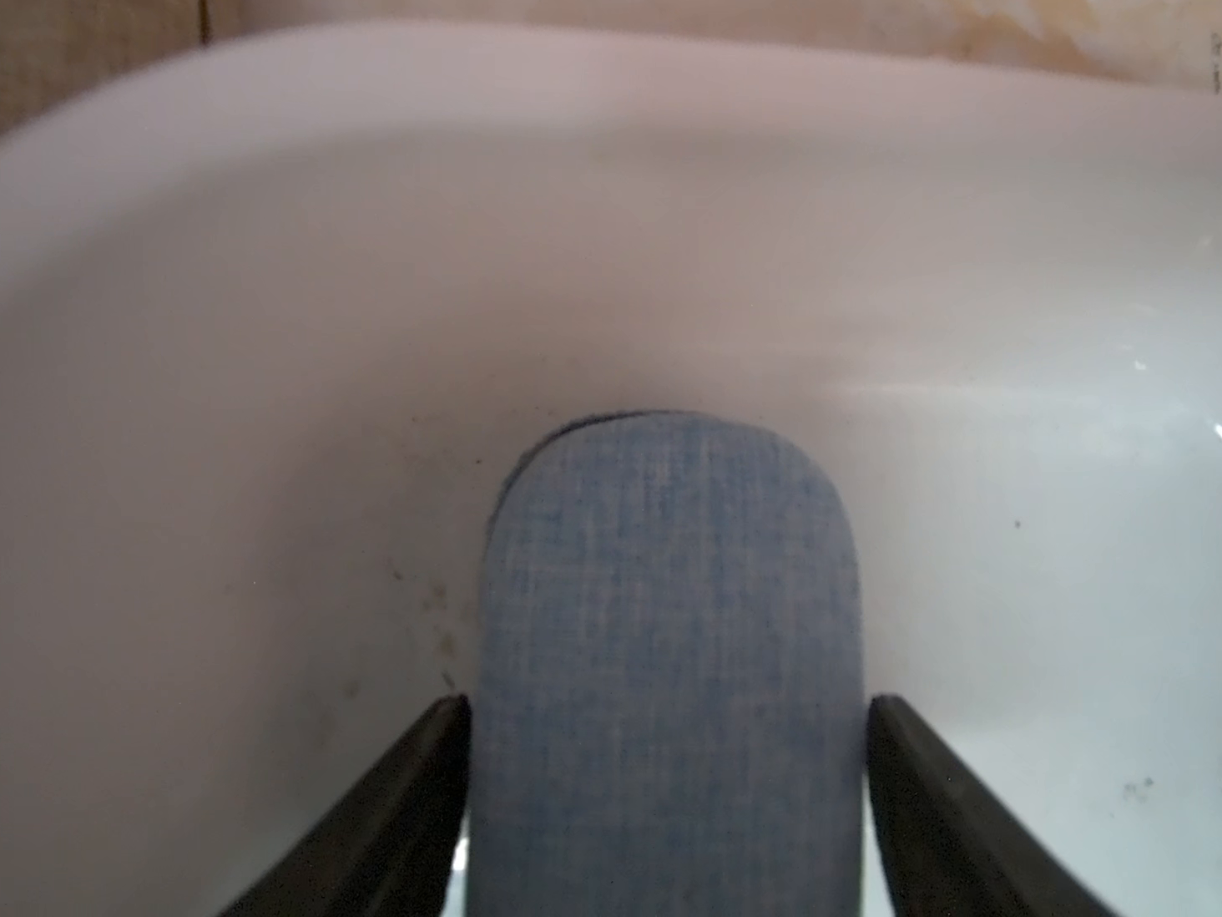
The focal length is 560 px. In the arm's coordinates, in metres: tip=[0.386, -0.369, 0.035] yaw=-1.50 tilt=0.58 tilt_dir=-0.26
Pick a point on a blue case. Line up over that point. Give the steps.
Blue case: pixel (669, 610)
Spot straight below the gripper: (660, 728)
Offset right in the picture ~ -0.001 m
Offset up in the picture ~ 0.022 m
Picture right, in the arm's axes = (cos(yaw), sin(yaw)) = (cos(-1.50), sin(-1.50)) = (0.071, -0.997)
Picture up, in the arm's axes = (-sin(yaw), cos(yaw)) = (0.997, 0.071)
Move = offset right * picture right + offset up * picture up = -0.001 * (0.071, -0.997) + 0.022 * (0.997, 0.071) = (0.022, 0.003) m
Goal = tip + move = (0.386, -0.369) + (0.022, 0.003) = (0.408, -0.366) m
Length of the move = sqrt(0.022**2 + 0.003**2) = 0.022 m
Lined up before moving (within 0.02 m)? 0.022 >= 0.02, so no
